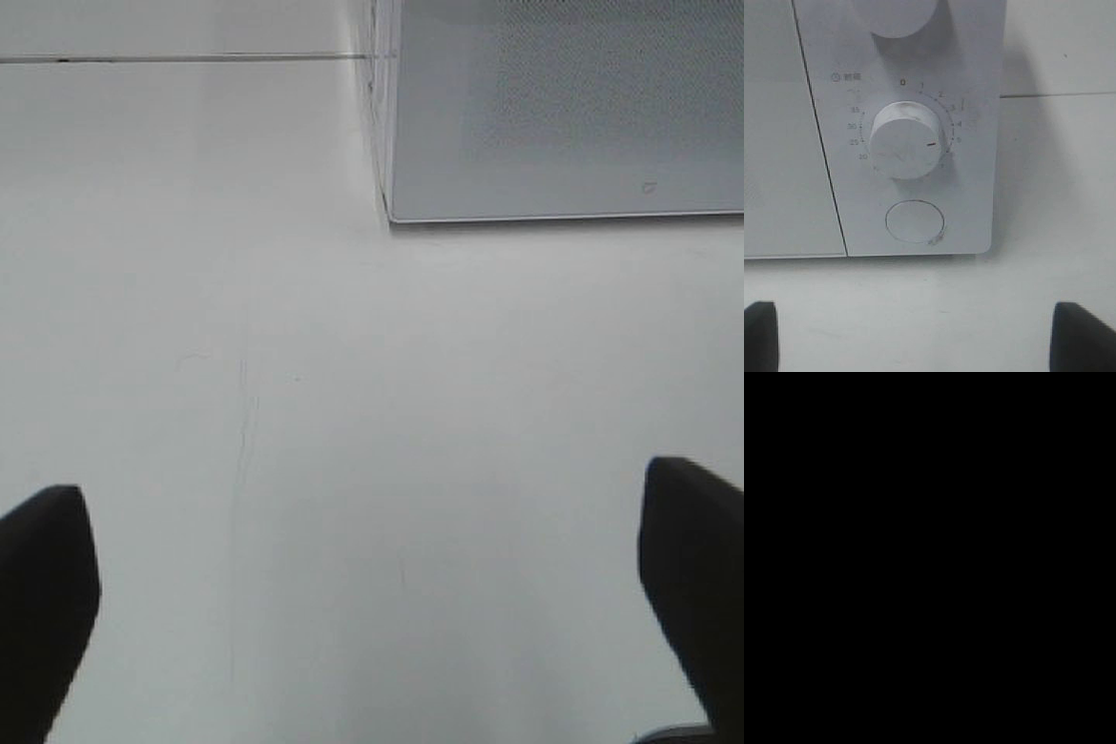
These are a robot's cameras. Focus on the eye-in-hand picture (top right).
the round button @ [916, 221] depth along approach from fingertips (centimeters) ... 17
